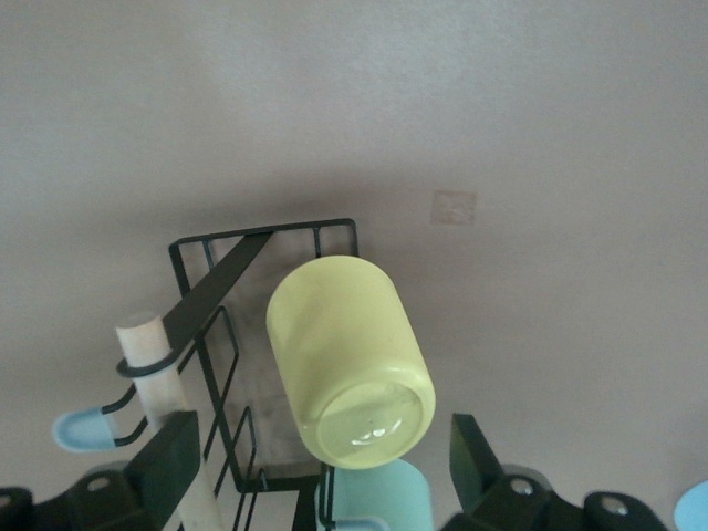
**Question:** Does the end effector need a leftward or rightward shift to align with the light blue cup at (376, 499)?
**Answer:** right

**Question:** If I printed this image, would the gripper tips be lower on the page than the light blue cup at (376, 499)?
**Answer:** no

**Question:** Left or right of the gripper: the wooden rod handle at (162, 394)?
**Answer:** left

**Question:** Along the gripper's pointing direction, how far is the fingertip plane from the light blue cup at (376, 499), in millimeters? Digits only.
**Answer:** 67

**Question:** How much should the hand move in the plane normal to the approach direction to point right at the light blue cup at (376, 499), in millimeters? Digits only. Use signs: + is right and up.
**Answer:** 23, -80

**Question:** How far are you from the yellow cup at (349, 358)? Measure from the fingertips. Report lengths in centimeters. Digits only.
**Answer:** 2.6

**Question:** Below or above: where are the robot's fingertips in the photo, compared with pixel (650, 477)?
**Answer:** above

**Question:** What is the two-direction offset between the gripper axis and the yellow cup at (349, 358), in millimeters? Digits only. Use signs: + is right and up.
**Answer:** 8, 21

